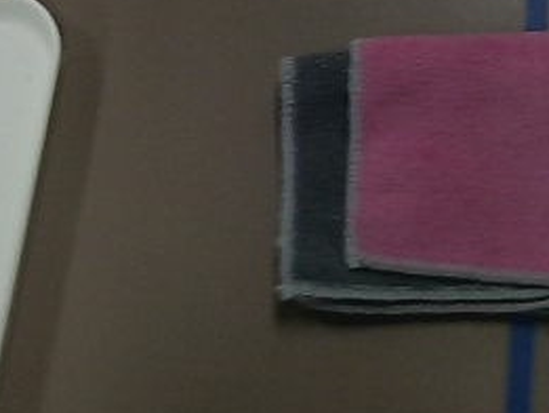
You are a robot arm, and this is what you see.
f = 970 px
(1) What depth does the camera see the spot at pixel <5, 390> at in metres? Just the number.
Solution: 0.409
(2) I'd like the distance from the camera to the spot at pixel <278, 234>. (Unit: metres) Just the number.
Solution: 0.414
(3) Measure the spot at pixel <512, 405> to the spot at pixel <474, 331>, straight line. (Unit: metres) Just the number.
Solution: 0.032
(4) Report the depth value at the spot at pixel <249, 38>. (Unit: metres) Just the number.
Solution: 0.436
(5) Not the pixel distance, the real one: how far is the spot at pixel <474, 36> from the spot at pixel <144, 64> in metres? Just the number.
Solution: 0.147
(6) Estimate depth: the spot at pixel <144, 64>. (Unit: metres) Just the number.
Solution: 0.437
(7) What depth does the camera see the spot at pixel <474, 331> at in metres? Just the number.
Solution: 0.402
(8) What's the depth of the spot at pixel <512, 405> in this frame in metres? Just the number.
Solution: 0.394
